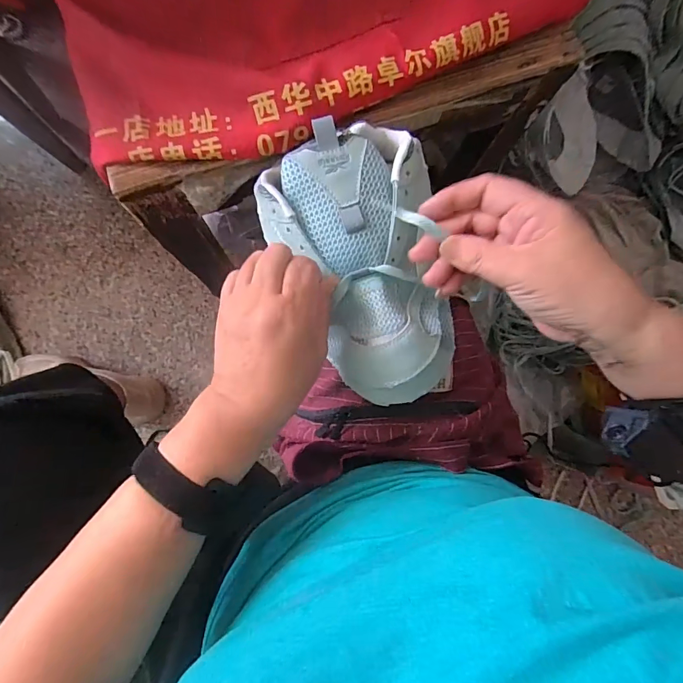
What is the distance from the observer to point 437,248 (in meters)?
0.29

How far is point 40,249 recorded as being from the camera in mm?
779

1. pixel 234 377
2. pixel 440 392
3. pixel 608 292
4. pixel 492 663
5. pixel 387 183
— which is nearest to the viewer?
pixel 492 663

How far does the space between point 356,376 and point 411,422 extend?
67 millimetres

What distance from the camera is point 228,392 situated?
0.28 metres

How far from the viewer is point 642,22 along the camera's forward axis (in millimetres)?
603

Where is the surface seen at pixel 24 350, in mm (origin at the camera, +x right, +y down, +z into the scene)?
(-577, 17, 756)

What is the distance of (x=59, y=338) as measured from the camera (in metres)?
0.77

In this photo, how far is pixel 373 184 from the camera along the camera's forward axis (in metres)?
0.31

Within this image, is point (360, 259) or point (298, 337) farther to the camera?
point (360, 259)

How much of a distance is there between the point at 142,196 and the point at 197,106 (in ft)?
0.28

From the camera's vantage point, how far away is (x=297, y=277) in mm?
281

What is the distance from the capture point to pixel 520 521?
210mm

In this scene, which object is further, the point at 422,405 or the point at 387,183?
the point at 422,405

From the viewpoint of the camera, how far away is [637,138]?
71.0 cm

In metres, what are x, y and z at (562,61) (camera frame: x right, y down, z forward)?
(0.195, -0.246, 0.366)

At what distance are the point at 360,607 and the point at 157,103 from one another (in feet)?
1.24

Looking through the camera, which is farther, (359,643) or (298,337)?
(298,337)

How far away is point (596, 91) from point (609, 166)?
0.421ft

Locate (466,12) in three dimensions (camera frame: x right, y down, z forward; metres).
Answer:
(0.102, -0.268, 0.339)

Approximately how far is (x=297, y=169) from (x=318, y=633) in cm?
28.8

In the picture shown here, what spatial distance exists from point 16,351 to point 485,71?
85.4 centimetres

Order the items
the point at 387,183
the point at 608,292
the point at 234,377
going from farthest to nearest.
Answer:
the point at 387,183 > the point at 234,377 > the point at 608,292
